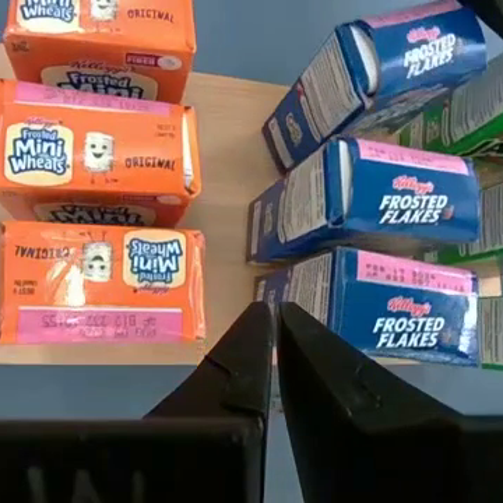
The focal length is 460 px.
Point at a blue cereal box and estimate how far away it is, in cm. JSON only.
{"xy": [391, 62], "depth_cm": 20.2}
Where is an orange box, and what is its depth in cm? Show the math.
Pixel: (97, 46)
Edge pixels: (7, 51), (194, 51)
Span in pixels = 194 - 7 = 187 px
Actual span ≈ 7.2 cm
Distance = focal length * actual span / span in pixels = 460 * 7.2 / 187 = 17.7 cm
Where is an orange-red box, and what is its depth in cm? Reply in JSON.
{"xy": [91, 161], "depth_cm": 15.9}
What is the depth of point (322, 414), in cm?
6.9
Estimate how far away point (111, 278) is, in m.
0.158
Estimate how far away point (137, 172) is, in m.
0.163
